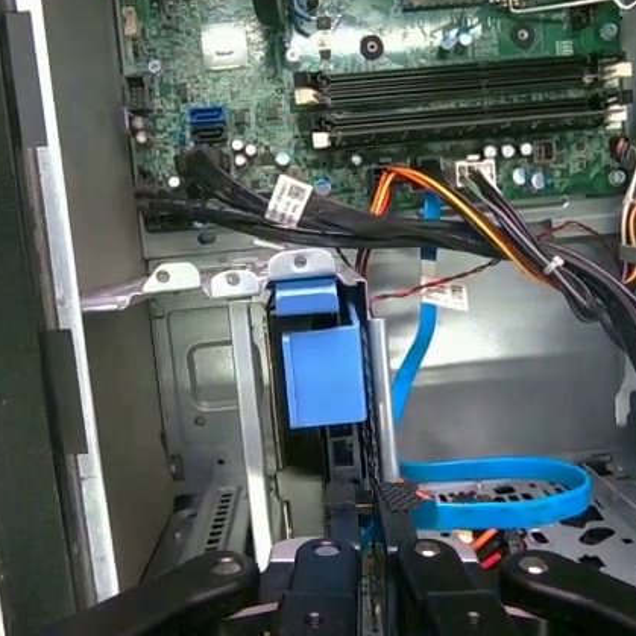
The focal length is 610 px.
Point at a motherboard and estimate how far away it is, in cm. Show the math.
Position in the image: (319, 44)
Edge pixels: (122, 56), (623, 56)
Size in the image = 623 - 122 = 501 px
Actual size ≈ 24.1 cm
Depth = focal length · actual size / size in the image = 610 · 24.1 / 501 = 29.3 cm
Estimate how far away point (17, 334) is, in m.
0.142
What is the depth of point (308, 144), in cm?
29.5
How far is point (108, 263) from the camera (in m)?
0.239
